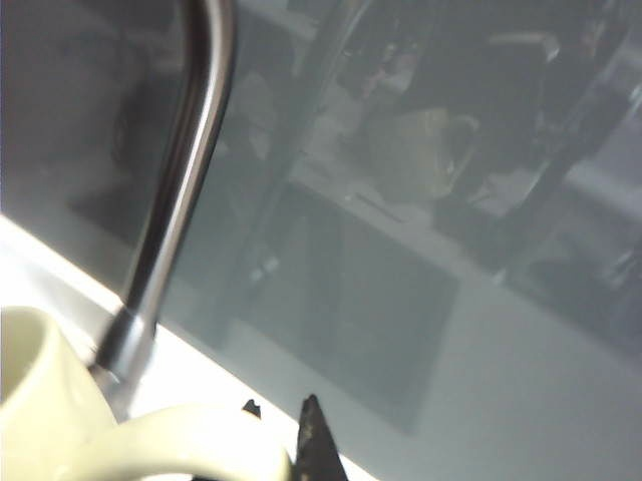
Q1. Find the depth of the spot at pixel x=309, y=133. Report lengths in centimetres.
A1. 29.6 centimetres.

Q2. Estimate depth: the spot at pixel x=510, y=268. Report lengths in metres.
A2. 0.287 metres.

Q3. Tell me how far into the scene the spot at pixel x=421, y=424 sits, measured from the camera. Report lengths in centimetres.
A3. 35.2 centimetres.

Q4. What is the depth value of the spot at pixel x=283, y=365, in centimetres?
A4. 37.8 centimetres.

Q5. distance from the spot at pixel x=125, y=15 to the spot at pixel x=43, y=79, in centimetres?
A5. 10.0 centimetres.

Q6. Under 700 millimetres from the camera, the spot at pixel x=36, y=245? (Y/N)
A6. Y.

